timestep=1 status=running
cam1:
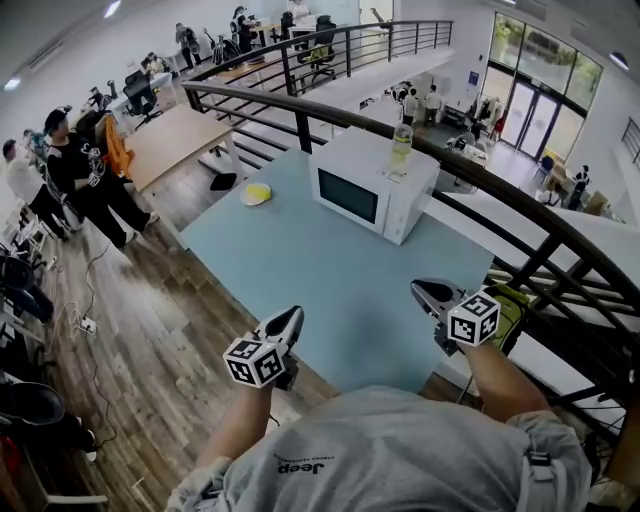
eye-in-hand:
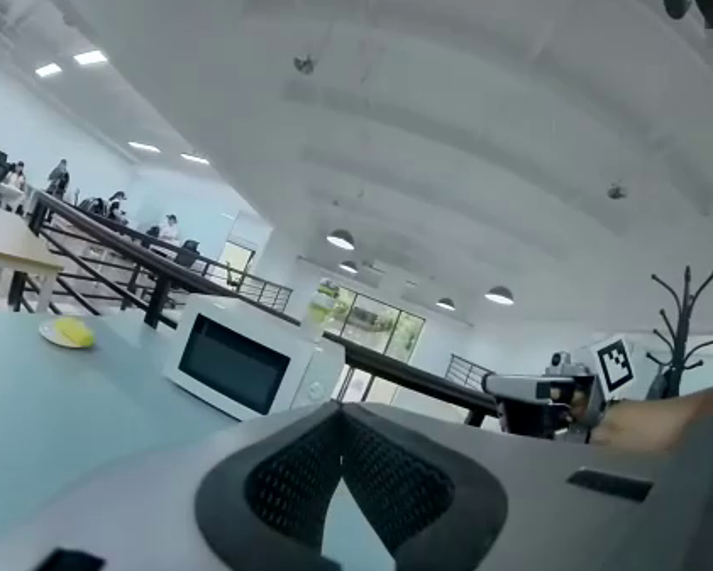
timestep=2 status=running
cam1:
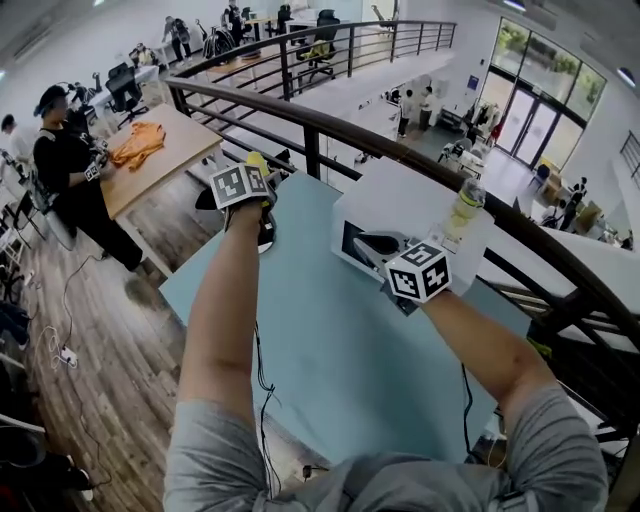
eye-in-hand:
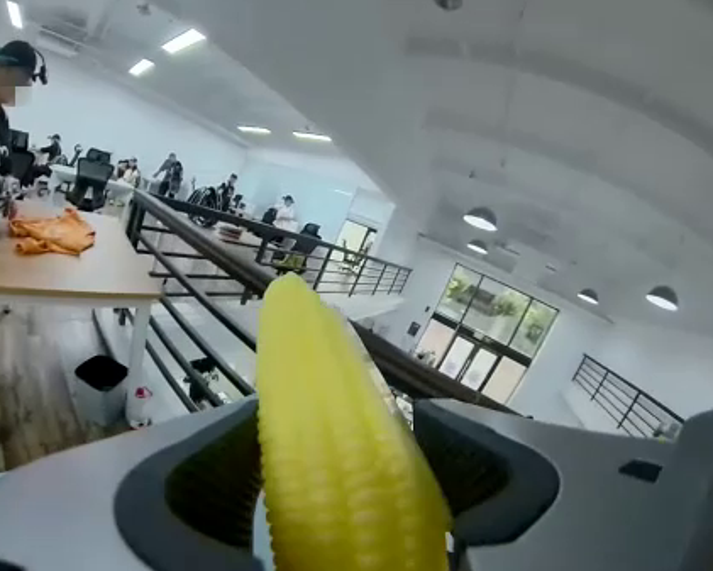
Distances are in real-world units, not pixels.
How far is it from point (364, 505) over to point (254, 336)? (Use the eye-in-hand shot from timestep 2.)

I get 2.8 feet.

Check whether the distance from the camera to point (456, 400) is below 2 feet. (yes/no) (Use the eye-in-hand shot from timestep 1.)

no

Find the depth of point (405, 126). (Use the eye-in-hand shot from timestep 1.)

It's roughly 9.6 feet from the lens.

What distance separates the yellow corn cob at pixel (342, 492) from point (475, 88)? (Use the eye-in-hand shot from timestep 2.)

That's roughly 11.9 feet.

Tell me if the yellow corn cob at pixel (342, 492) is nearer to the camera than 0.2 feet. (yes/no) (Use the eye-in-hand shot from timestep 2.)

no

